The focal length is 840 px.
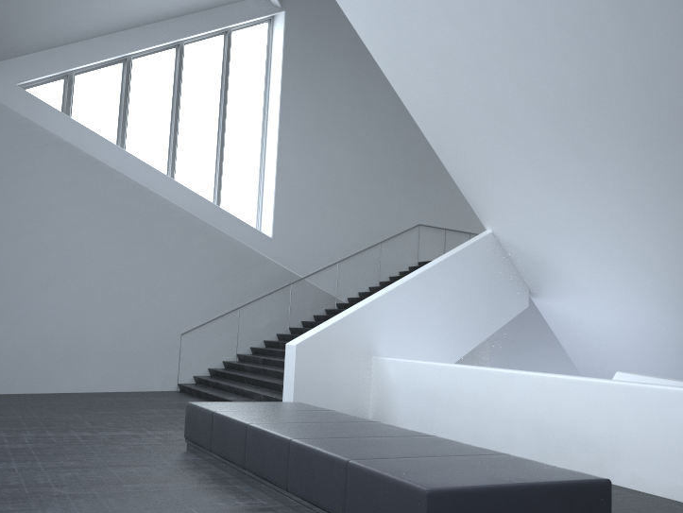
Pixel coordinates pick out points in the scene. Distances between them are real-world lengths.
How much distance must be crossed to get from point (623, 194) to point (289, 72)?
11695 millimetres

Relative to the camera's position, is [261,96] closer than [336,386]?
No

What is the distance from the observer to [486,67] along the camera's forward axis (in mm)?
11920

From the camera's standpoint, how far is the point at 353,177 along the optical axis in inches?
896

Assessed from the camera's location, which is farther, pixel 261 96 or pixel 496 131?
pixel 261 96

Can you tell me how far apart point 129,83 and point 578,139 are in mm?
11399

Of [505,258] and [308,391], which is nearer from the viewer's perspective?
[308,391]

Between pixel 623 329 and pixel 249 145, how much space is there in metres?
10.3

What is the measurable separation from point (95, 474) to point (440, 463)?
391 centimetres

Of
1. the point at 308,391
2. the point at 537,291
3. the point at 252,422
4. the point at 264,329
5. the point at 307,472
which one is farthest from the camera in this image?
the point at 264,329

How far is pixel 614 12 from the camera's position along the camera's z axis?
876cm

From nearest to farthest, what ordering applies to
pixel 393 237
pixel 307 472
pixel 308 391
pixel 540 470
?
pixel 540 470 → pixel 307 472 → pixel 308 391 → pixel 393 237

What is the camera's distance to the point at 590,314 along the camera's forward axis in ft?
55.1

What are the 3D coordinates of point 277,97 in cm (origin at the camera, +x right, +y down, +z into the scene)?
(-163, -404, 2133)

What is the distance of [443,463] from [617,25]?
5.35m

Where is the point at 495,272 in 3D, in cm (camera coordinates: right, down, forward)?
(324, 34, 1747)

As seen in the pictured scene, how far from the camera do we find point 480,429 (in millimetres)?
11221

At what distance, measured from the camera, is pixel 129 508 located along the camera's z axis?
6960mm

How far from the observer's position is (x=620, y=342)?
16.8 metres

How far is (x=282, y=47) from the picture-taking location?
70.1ft

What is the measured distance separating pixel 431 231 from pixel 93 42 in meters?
11.0

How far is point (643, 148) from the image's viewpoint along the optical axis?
34.2 ft

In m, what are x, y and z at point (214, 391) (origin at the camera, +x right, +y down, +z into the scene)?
(-2.56, 2.74, 17.25)
